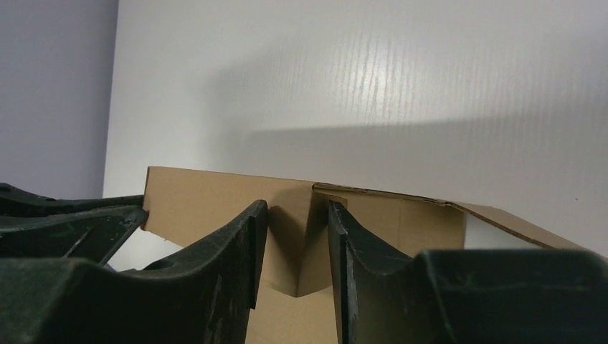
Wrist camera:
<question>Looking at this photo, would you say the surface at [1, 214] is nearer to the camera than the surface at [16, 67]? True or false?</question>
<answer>true</answer>
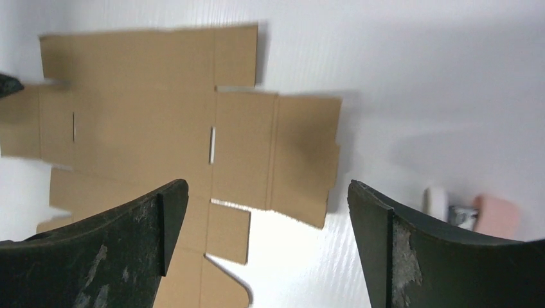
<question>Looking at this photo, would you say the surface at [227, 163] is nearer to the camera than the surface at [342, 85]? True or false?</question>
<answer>false</answer>
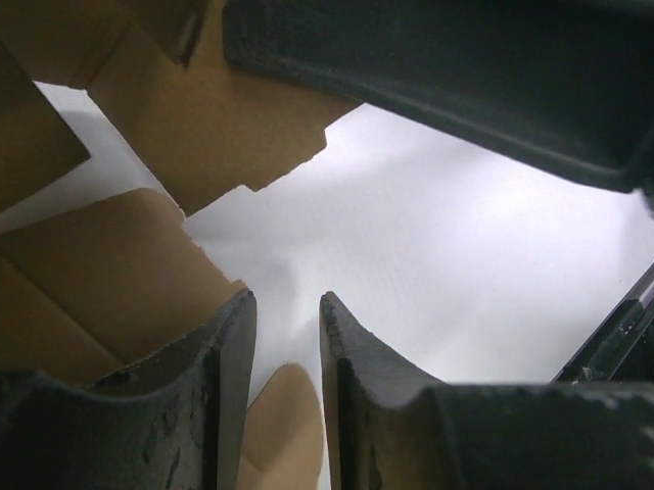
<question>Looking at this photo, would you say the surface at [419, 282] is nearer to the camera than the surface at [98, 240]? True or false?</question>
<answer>false</answer>
